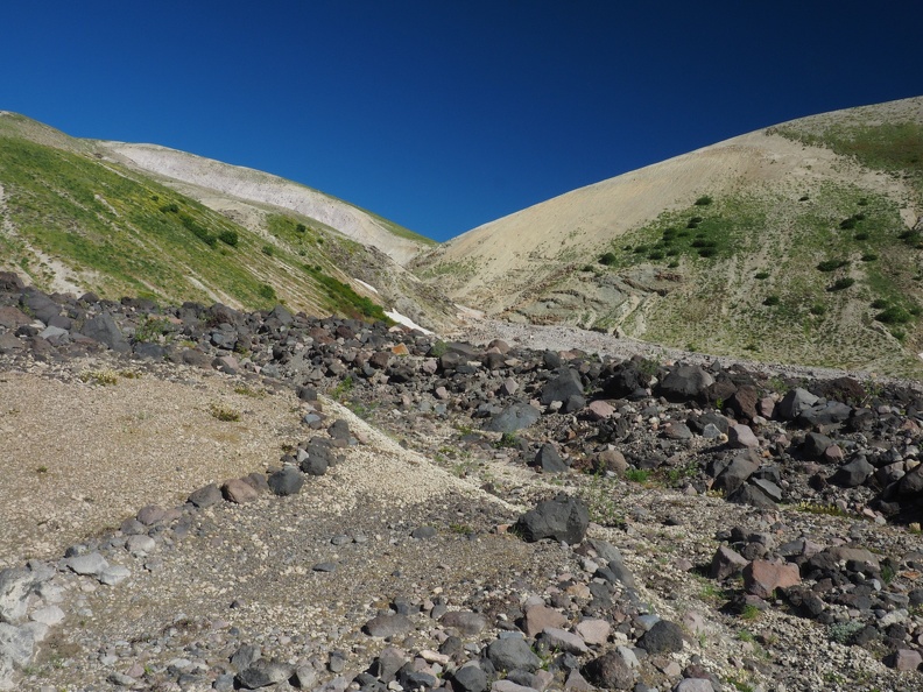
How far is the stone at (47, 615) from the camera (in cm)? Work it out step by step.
Edges: (31, 619), (62, 609)
True size ≈ 35.4 cm
Size in pixels = √((62 − 31)² + (619 − 609)²) = 33 px
Focal length ≈ 630 px
Depth = focal length × true size / size in pixels = 630 × 35.4 / 33 = 675.8 cm
